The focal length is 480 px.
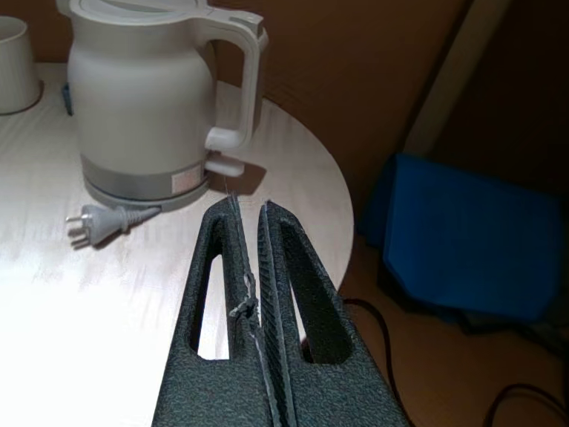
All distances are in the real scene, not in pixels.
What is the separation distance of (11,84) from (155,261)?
1.107 ft

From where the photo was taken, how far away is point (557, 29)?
714 millimetres

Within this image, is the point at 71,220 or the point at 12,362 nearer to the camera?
the point at 12,362

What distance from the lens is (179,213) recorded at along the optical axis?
18.23 inches

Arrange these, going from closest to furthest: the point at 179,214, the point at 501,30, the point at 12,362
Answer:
the point at 12,362, the point at 179,214, the point at 501,30

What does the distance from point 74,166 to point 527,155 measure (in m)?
0.729

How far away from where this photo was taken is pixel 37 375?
32.1cm

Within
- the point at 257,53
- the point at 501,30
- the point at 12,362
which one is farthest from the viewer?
the point at 501,30

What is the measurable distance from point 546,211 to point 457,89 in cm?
24.4

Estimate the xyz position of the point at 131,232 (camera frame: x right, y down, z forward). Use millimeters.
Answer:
(-145, 18, 439)

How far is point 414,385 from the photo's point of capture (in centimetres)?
71.1

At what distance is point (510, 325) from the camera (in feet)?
2.604

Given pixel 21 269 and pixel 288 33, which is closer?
pixel 21 269

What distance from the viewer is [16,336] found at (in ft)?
1.126

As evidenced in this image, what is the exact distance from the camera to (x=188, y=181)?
0.455 m

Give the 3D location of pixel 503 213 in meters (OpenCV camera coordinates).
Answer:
(0.344, 0.002, 0.817)

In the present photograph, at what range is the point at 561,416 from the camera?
27.01 inches

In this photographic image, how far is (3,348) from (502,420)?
0.632 metres

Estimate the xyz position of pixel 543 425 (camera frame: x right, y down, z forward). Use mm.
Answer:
(341, 283, 674)

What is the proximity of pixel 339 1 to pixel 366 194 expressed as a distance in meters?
0.395

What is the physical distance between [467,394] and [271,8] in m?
0.616

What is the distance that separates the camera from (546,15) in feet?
2.312

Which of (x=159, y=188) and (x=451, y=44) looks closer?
(x=159, y=188)
